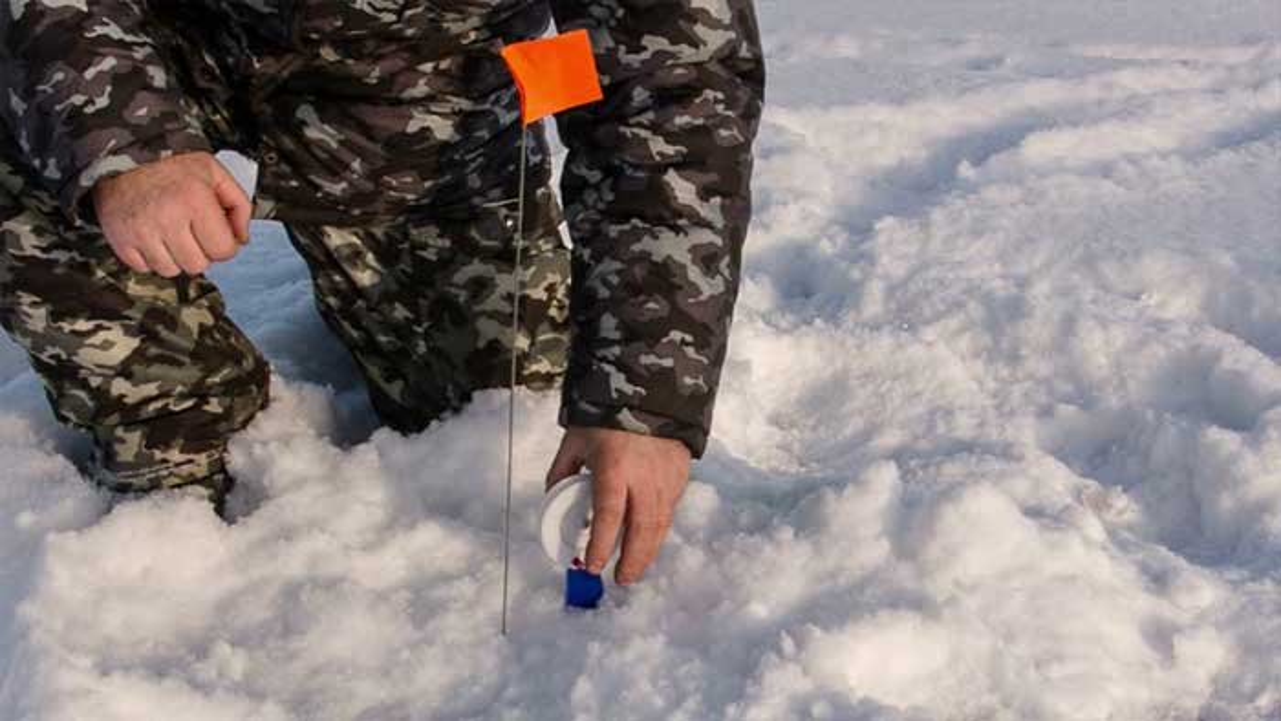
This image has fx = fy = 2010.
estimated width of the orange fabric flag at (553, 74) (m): 0.05
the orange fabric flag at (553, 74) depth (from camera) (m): 1.32
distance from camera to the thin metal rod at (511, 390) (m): 1.41
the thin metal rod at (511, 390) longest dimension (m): 0.35
